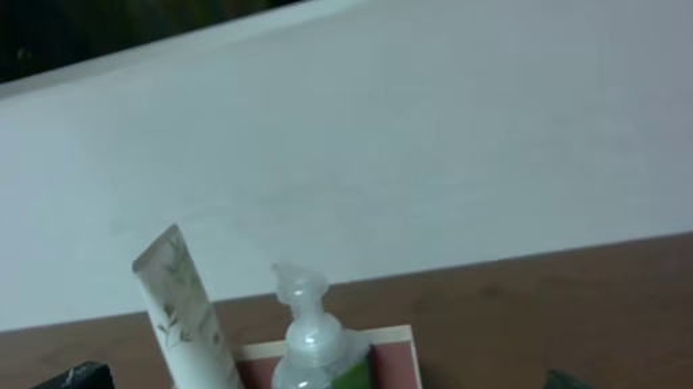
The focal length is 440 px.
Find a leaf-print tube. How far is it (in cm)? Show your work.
Position in the image: (195, 351)
Opposite edges: (170, 369), (228, 347)
Size in the image = √((228 - 170)² + (369 - 347)²) = 62 px
True size ≈ 4.6 cm
Distance = focal length × true size / size in the image = 440 × 4.6 / 62 = 32.6 cm
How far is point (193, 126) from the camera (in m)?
0.575
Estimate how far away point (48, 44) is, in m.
0.951
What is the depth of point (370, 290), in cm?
60.8
